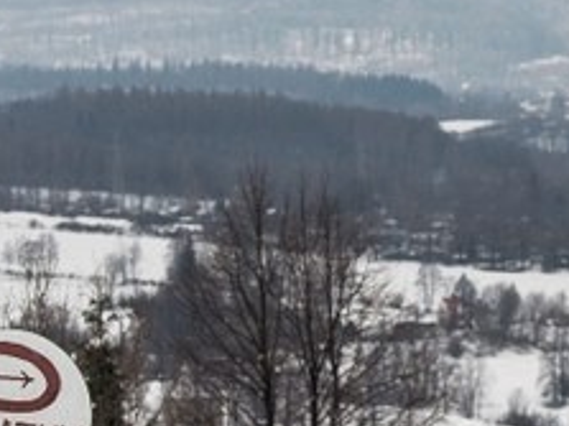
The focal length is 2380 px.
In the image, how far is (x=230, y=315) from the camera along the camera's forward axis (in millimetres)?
43317

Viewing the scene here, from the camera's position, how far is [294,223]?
137ft

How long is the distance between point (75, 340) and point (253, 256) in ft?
19.3

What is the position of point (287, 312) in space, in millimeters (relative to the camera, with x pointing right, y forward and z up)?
(39, 38740, -1618)

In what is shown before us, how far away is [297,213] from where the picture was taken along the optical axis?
4357 cm

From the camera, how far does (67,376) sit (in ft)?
50.5

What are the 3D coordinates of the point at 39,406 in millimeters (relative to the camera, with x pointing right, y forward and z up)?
(-1583, 15352, -1252)

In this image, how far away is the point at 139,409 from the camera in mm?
44075

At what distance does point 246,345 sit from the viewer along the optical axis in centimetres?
3902

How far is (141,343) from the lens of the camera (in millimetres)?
51076

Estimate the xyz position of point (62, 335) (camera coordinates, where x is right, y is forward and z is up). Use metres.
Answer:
(-4.53, 48.43, -2.50)

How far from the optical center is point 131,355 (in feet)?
152

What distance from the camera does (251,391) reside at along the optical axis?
1509 inches

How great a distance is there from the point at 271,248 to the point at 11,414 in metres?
25.8
